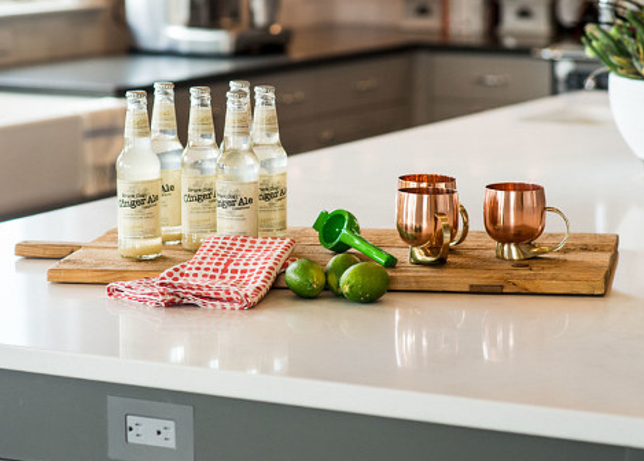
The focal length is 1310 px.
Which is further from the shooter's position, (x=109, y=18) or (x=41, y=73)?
(x=109, y=18)

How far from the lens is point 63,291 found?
1.69m

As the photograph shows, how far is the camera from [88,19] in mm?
4806

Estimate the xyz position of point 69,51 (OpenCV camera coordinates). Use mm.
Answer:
(-919, -652, 4727)

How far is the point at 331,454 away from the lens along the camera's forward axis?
1410 millimetres

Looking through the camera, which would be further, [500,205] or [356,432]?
[500,205]

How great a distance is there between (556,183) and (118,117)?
157 centimetres

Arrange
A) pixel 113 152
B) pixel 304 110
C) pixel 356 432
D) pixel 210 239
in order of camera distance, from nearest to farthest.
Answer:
1. pixel 356 432
2. pixel 210 239
3. pixel 113 152
4. pixel 304 110

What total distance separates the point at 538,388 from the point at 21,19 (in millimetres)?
3501

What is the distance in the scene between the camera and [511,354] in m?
1.43

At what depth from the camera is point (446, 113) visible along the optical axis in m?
5.31

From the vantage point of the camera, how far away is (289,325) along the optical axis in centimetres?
154

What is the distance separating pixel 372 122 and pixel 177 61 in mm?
886

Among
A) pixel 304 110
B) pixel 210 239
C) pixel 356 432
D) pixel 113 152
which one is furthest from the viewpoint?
pixel 304 110

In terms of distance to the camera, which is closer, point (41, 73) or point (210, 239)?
point (210, 239)

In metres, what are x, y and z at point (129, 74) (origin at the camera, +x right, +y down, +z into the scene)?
(-0.61, -0.49, 4.10)

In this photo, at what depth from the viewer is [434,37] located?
5769 mm

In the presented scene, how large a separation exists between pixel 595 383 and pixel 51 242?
88cm

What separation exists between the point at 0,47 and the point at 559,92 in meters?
1.98

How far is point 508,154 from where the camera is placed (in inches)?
110

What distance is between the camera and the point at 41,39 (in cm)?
458

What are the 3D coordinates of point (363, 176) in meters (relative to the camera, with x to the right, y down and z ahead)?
(0.08, -0.10, 2.51)

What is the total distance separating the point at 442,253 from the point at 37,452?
58 centimetres
